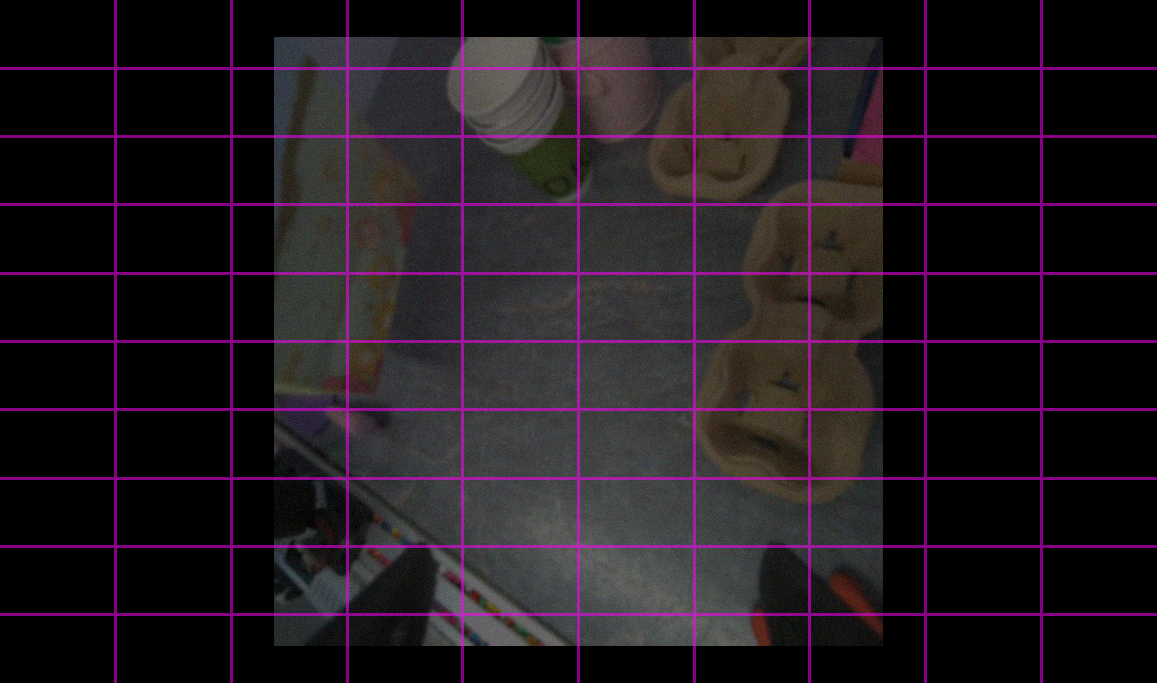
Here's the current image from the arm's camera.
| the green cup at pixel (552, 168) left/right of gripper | left |
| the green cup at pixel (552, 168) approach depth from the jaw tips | 34.5 cm |
